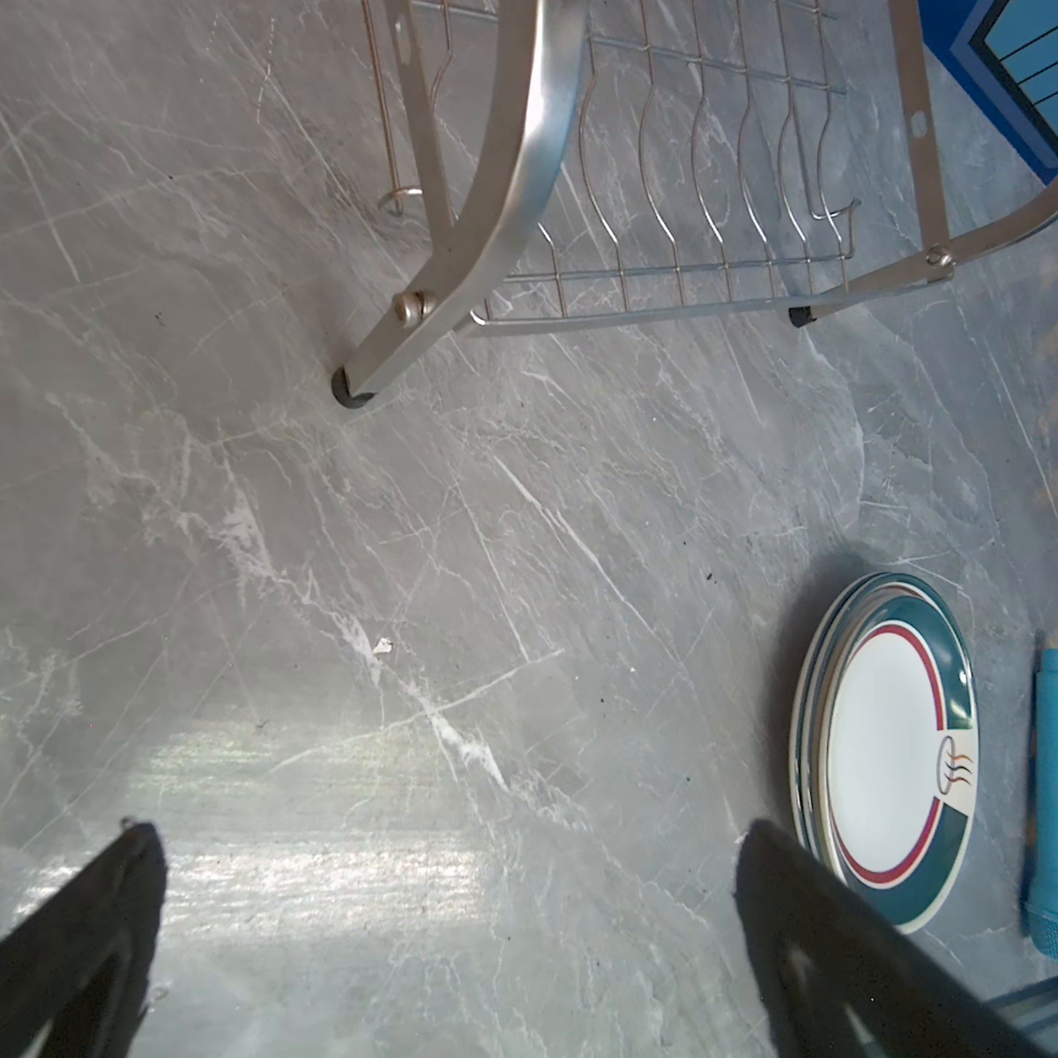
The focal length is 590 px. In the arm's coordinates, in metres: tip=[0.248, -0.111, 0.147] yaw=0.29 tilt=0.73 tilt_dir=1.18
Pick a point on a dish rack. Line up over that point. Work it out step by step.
Dish rack: pixel (649, 196)
Spot straight below the gripper: (261, 699)
Offset right in the picture: about 0.196 m
Offset up in the picture: about 0.231 m
Picture right, in the arm's axes = (cos(yaw), sin(yaw)) = (cos(0.29), sin(0.29)) = (0.958, 0.286)
Picture up, in the arm's axes = (-sin(yaw), cos(yaw)) = (-0.286, 0.958)
Move = offset right * picture right + offset up * picture up = 0.196 * (0.958, 0.286) + 0.231 * (-0.286, 0.958) = (0.122, 0.277) m
New position = tip + move = (0.248, -0.111) + (0.122, 0.277) = (0.370, 0.166) m
Length of the move = sqrt(0.122^2 + 0.277^2) = 0.303 m
Lined up to begin with (within 0.02 m)? 0.303 >= 0.02, so no
